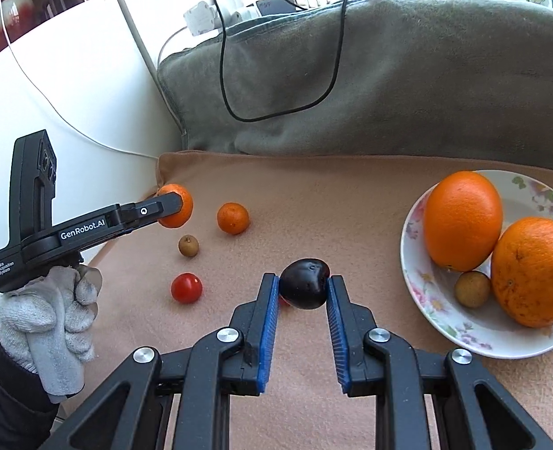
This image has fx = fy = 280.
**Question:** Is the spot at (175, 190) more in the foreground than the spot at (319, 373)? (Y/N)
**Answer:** N.

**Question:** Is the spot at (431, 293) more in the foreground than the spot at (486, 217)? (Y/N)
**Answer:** N.

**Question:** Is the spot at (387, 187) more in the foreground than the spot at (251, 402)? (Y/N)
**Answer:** N.

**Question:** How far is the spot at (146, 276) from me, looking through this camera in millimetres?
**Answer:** 319

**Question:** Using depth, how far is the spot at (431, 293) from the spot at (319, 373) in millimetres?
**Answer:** 97

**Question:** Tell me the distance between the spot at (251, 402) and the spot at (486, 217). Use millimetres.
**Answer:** 210

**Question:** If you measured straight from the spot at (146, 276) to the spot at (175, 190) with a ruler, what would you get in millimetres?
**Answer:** 148

